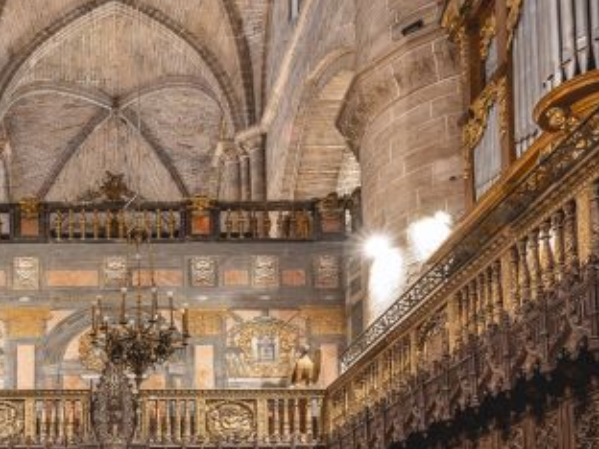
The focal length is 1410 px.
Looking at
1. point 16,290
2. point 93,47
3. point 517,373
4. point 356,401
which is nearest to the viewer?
point 517,373

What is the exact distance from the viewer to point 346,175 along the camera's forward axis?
106 ft

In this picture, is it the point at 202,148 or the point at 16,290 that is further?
the point at 202,148

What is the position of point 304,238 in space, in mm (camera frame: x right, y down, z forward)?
(71, 272, 26888)

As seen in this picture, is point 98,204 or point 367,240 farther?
point 98,204

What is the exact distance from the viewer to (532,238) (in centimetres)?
1173

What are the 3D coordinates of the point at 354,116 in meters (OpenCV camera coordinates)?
(0.83, -1.69, 22.28)

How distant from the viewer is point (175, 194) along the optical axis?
48053 mm

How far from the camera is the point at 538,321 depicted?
1078cm

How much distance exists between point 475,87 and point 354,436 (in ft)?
15.9

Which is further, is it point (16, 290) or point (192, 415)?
point (16, 290)

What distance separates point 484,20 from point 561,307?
8.66 metres

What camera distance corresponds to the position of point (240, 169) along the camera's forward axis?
37783mm

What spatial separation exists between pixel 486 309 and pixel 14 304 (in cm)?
1468

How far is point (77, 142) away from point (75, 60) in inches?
182

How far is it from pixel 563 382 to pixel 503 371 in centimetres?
76

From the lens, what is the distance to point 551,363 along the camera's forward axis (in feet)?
34.2

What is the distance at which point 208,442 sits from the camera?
2128cm

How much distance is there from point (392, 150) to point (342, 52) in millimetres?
5851

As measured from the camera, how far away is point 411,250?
19.7m

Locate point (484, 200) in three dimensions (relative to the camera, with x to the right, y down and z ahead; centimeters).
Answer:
(202, -27, 1603)

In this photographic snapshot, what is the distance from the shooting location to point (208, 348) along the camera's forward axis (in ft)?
85.7

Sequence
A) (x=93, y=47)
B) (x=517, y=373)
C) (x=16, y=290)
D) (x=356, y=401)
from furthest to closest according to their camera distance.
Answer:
(x=93, y=47) > (x=16, y=290) > (x=356, y=401) > (x=517, y=373)
